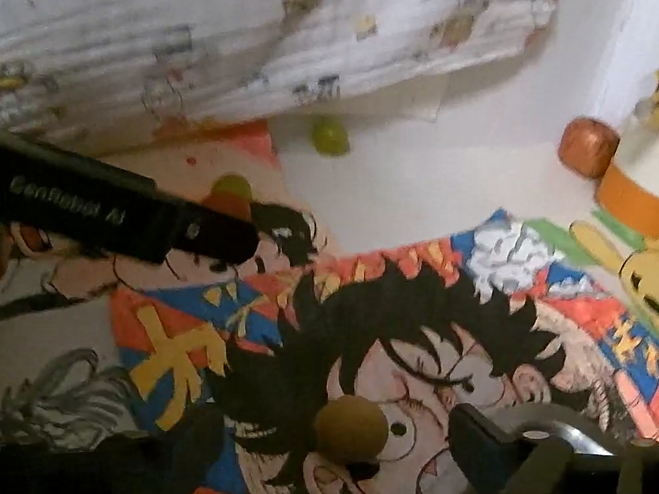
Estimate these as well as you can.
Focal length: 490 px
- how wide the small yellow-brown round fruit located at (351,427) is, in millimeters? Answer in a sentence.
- To fit around the small yellow-brown round fruit located at (351,427), the fingers should spread 27 mm.
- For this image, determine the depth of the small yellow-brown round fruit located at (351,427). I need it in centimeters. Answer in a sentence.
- Relative to the camera, the small yellow-brown round fruit located at (351,427) sits at a depth of 17.7 cm.
